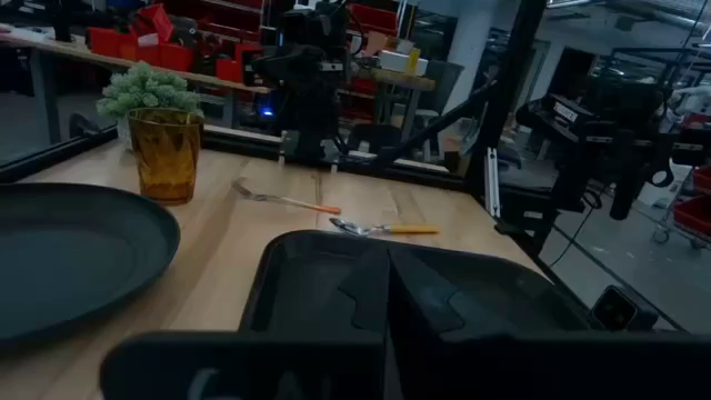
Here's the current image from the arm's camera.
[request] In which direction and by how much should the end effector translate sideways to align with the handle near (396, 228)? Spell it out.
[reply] Right: forty-five millimetres.
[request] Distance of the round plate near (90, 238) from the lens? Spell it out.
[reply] Three hundred seventy-seven millimetres.
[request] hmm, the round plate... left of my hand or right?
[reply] Left.
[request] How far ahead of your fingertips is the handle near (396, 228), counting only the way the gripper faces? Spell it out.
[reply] Four hundred one millimetres.
